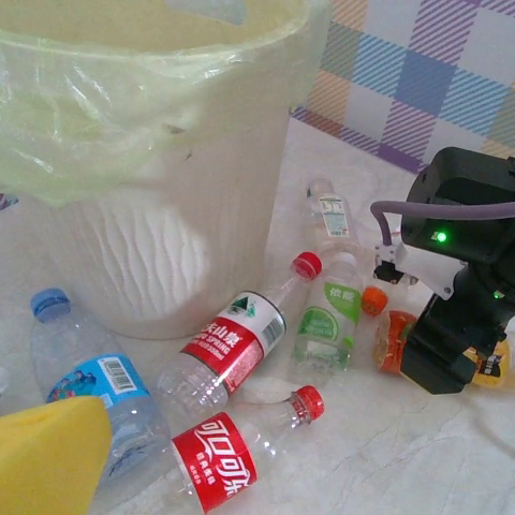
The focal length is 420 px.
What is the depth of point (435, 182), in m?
0.266
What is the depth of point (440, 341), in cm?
33.9
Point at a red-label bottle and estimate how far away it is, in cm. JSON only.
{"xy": [231, 343], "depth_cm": 37.9}
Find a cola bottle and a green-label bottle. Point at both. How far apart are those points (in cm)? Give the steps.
Cola bottle: pixel (220, 461), depth: about 31.1 cm
Green-label bottle: pixel (324, 322), depth: about 41.6 cm
Offset in the image plane: about 11.9 cm
Depth offset = 41.6 - 31.1 = 10.5 cm
Total distance = sqrt(offset in the image plane^2 + depth offset^2) = sqrt(11.9^2 + 10.5^2) = 15.9 cm
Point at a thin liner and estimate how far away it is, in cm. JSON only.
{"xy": [75, 118], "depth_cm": 23.3}
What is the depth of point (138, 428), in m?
0.323
